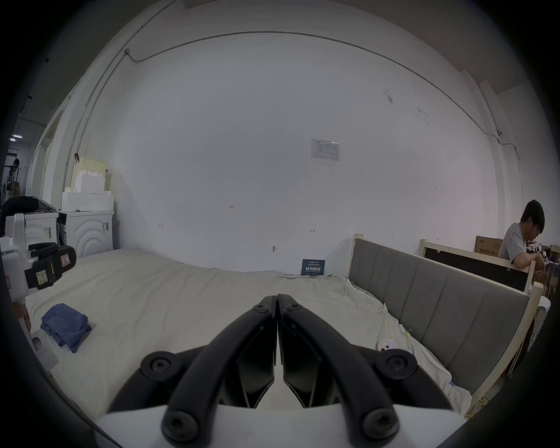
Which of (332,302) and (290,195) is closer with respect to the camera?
(332,302)

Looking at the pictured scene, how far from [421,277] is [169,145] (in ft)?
6.127

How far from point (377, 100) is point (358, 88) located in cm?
22.0

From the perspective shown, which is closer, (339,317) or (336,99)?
(339,317)

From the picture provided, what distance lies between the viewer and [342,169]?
1.186m

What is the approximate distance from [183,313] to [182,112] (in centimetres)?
158.7

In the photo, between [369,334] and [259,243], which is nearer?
[369,334]

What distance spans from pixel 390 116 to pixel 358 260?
4.638ft

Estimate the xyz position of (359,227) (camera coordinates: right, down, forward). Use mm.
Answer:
(626, 22, 1217)

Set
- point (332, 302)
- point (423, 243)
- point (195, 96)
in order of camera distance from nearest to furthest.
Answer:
point (332, 302)
point (195, 96)
point (423, 243)

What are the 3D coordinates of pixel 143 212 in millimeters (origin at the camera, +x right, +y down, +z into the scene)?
(-1242, -112, 1168)

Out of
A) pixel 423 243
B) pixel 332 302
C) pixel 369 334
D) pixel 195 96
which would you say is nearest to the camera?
pixel 369 334

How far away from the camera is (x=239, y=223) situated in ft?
3.917

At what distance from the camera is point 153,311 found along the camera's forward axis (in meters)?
0.479

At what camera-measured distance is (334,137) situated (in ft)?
3.832

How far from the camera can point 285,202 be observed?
1194 millimetres

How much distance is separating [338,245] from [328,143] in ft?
2.628

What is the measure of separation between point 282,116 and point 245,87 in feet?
1.583

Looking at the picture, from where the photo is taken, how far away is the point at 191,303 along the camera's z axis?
0.617 m

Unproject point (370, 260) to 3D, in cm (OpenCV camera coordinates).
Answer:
(52.9, 21.2, 86.3)

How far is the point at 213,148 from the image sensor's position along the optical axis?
1.153 metres

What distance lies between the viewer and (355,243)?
111.4cm

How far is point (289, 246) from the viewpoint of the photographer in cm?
121.2
